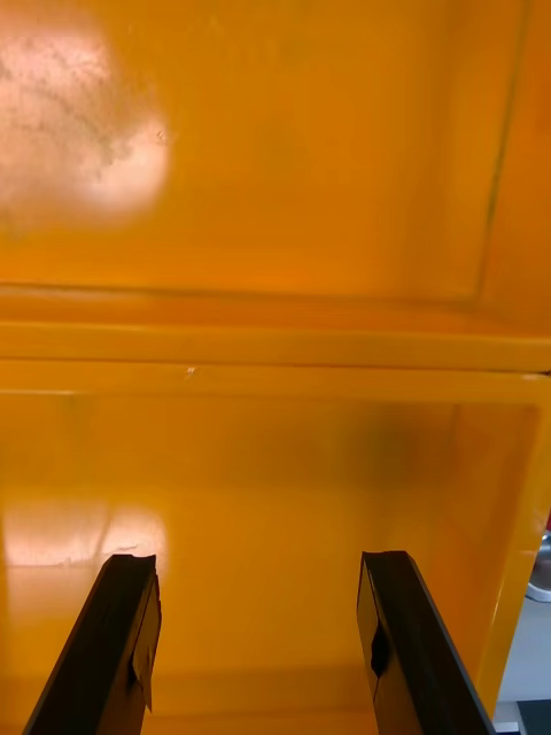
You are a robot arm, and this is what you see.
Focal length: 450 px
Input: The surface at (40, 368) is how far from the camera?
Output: 17.9 cm
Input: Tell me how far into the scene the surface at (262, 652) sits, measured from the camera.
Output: 31.2 cm
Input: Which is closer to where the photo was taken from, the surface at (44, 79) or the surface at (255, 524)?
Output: the surface at (44, 79)
